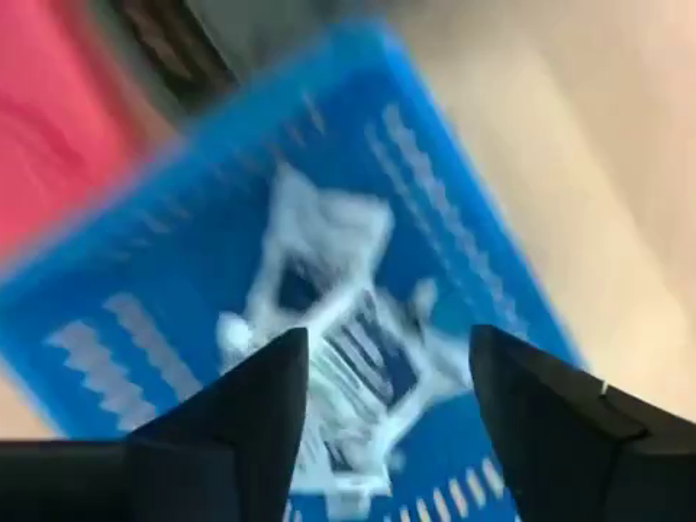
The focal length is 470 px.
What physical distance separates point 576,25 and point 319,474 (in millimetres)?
170

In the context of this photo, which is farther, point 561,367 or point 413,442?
point 413,442

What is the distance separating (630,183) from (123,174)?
0.17 m

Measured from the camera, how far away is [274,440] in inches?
2.92

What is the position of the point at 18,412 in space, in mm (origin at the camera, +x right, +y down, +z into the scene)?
(-120, 55, 167)

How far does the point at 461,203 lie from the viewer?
0.11m

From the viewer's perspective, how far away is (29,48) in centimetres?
14.5

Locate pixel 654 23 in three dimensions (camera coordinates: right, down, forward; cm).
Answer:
(10.1, -7.8, 15.6)

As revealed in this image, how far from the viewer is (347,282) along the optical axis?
151 mm

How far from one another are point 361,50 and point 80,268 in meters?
0.08

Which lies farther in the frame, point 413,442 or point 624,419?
point 413,442

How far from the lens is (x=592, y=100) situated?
159 millimetres

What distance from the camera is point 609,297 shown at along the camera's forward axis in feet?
0.56

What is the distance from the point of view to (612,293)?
17.1 cm

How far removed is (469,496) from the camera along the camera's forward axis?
169mm

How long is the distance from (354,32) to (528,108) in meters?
0.08

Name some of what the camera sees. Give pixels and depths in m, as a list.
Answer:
- blue tray (213, 258): 0.157 m

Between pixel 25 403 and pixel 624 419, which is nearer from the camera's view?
pixel 624 419
